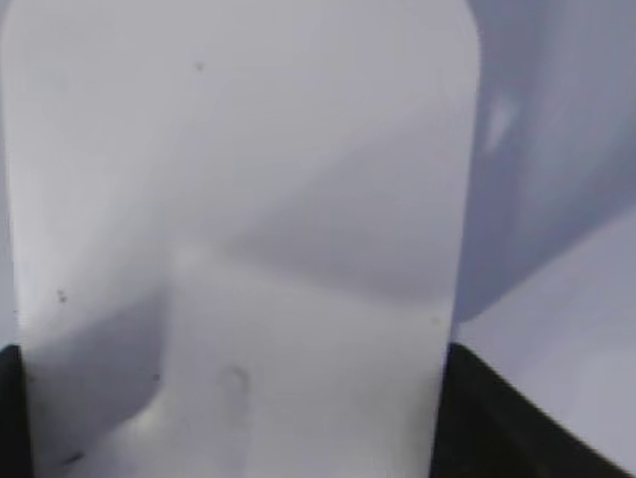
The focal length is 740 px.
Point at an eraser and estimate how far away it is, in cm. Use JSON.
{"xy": [233, 247], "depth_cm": 10.1}
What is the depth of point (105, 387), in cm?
10.6
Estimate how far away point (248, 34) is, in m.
0.095
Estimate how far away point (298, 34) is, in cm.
9.5
